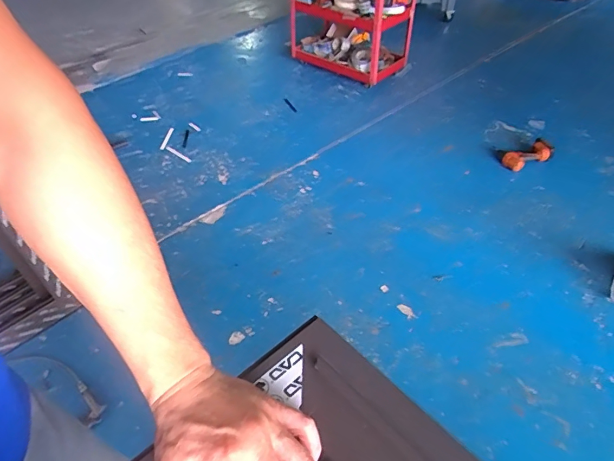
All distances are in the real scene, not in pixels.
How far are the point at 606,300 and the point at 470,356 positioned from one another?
0.56 meters

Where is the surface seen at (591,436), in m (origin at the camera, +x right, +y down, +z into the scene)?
(0.801, 0.580, 1.218)

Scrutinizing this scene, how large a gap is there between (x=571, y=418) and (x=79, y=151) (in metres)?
1.45

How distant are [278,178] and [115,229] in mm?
1809

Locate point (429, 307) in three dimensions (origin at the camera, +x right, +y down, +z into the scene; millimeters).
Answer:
(436, 275, 1536)

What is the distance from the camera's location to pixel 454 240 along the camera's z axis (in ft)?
5.95

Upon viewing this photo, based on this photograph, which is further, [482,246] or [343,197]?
[343,197]

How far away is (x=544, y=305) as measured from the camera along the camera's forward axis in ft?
5.13

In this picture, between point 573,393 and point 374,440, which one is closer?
point 374,440

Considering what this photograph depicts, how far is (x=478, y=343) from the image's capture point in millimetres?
1432

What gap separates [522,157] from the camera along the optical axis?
6.919 feet

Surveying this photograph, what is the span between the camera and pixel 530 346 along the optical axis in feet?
4.68

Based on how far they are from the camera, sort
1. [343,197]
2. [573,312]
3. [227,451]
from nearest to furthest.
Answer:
1. [227,451]
2. [573,312]
3. [343,197]

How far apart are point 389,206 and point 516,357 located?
824 millimetres

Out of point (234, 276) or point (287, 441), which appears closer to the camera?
point (287, 441)

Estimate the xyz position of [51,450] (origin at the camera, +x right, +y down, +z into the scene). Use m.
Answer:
(-0.279, 0.241, 0.469)

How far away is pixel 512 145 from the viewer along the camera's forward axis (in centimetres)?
222.6

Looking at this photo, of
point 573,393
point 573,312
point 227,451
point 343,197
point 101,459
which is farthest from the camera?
point 343,197

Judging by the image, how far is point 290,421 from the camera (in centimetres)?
35.7

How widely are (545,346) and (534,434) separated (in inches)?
12.35

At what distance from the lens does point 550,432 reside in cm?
121.6

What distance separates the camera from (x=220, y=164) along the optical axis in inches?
87.45

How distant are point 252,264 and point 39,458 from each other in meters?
1.28
